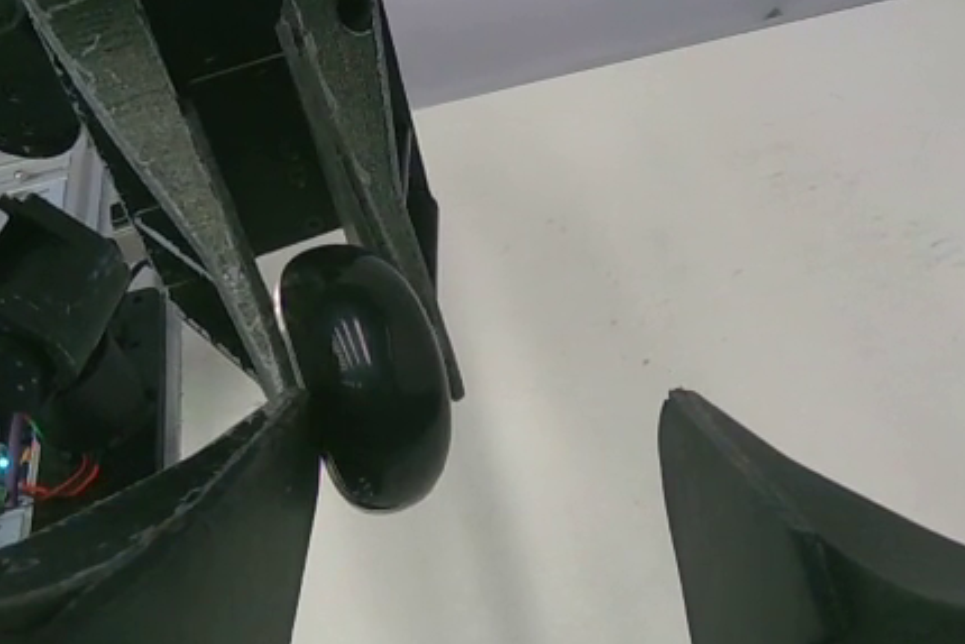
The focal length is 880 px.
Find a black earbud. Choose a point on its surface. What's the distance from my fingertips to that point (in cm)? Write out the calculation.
Where the fingertips would meet: at (493, 408), depth ≈ 14.9 cm
Black earbud: at (355, 322), depth ≈ 14.2 cm
Ahead = object depth - fingertip depth = 14.2 - 14.9 = -0.7 cm
Right of the fingertips ≈ -2.2 cm
Down from the fingertips ≈ -1.5 cm
Straight-line distance = √(ahead² + right² + down²) = √((-0.7)² + (-2.2)² + (-1.5)²) = 2.8 cm
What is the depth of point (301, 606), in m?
0.429
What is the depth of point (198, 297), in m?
0.203
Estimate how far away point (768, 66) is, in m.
0.679
